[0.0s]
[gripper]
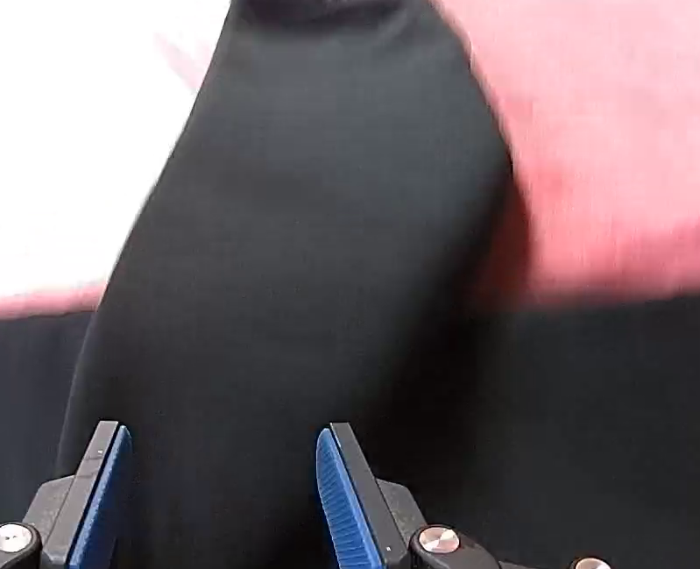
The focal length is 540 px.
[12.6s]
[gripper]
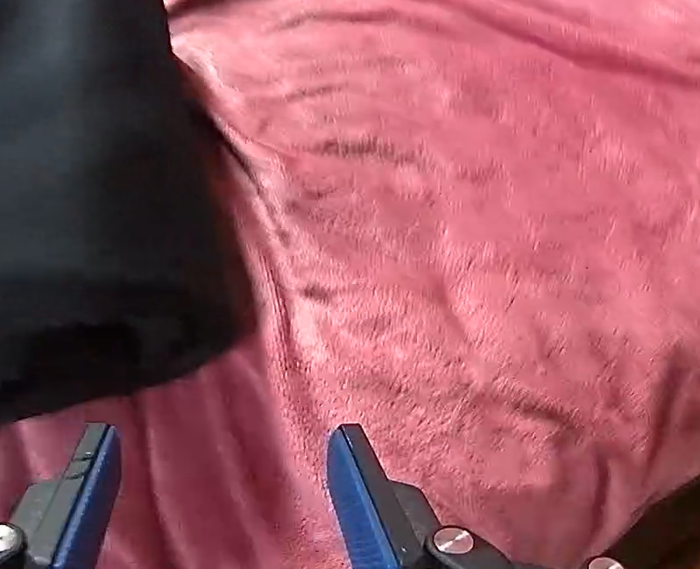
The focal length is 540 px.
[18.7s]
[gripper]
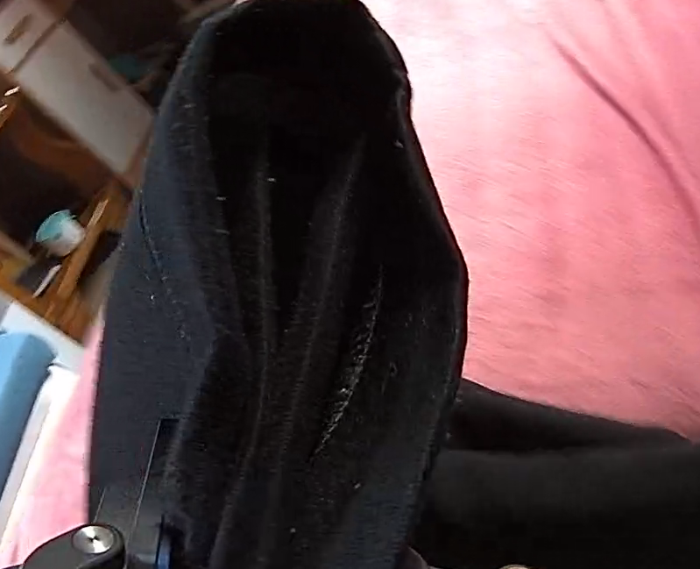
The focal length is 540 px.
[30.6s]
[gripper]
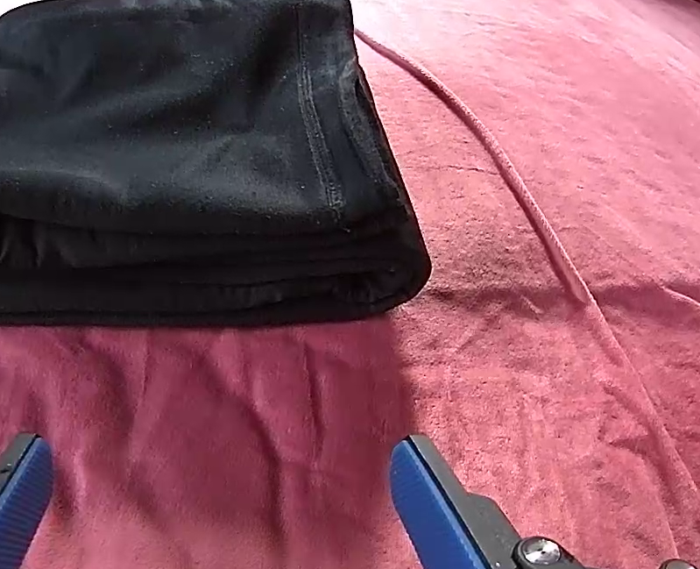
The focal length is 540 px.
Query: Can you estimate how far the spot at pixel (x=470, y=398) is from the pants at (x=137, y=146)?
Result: 198mm
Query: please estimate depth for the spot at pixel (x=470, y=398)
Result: 248mm
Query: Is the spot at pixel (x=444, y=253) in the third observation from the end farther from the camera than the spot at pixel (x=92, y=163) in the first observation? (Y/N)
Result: N
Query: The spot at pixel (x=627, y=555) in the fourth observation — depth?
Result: 203mm
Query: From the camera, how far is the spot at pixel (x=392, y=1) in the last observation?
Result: 560mm
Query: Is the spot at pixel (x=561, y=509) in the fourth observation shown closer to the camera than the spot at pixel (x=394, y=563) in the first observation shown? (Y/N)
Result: N
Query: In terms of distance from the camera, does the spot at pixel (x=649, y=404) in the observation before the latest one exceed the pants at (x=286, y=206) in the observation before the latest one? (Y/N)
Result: Y
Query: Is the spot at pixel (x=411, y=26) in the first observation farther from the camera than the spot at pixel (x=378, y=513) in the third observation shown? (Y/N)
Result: Y
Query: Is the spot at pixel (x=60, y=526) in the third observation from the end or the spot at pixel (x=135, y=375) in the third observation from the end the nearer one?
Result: The spot at pixel (x=60, y=526) in the third observation from the end
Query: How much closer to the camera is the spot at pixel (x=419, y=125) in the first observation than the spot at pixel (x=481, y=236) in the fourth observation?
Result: 88mm
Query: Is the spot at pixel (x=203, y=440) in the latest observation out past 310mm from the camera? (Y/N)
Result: N
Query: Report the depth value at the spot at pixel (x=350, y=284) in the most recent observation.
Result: 245mm
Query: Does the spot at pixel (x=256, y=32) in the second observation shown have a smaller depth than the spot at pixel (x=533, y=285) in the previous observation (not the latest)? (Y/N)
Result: Y
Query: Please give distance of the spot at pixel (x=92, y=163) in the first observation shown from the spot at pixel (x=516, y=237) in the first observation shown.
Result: 218mm
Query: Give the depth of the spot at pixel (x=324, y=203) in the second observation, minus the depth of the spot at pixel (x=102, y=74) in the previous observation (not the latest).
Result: -1316mm
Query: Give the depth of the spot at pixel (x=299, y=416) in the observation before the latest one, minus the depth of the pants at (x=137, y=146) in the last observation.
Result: -153mm
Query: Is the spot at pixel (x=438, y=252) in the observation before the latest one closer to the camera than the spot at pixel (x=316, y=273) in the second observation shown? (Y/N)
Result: Y
